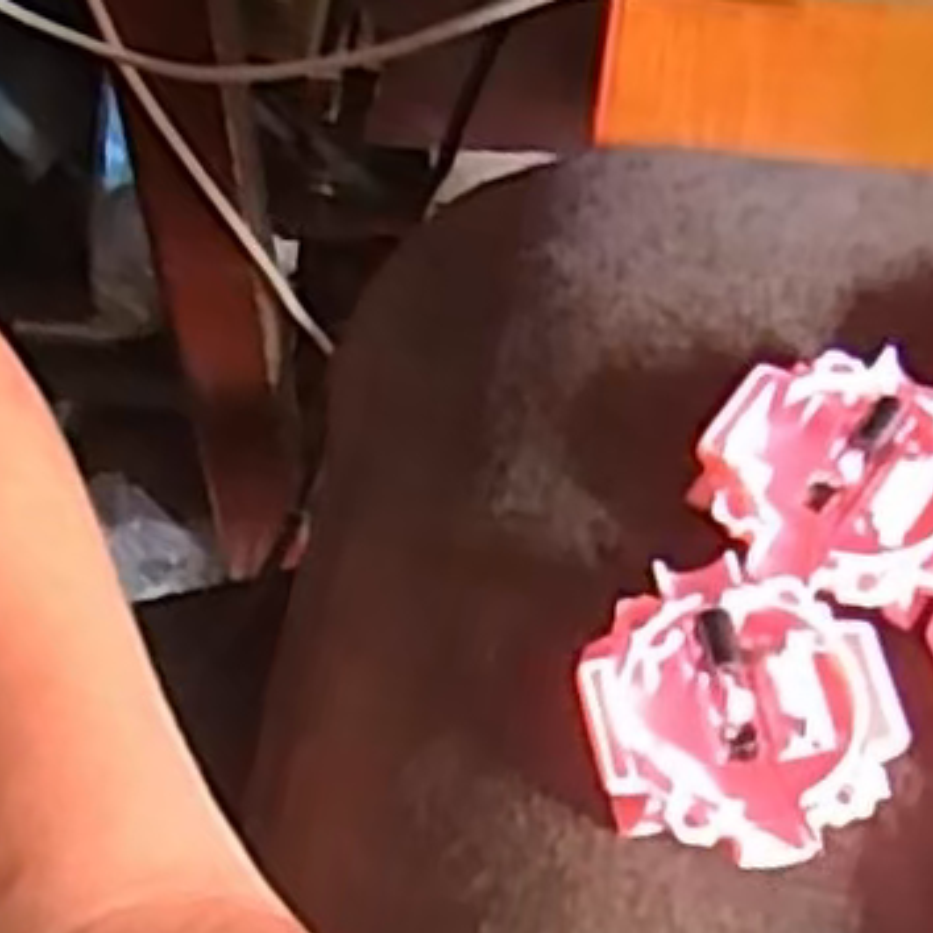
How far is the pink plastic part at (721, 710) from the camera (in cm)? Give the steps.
Endpoints: (581, 710), (902, 710)
Physical span: about 5.7 cm
Span in the image = 902 - 581 = 321 px
Focal length: about 1670 px
Distance = focal length * physical span / span in the image = 1670 * 5.7 / 321 = 29.7 cm
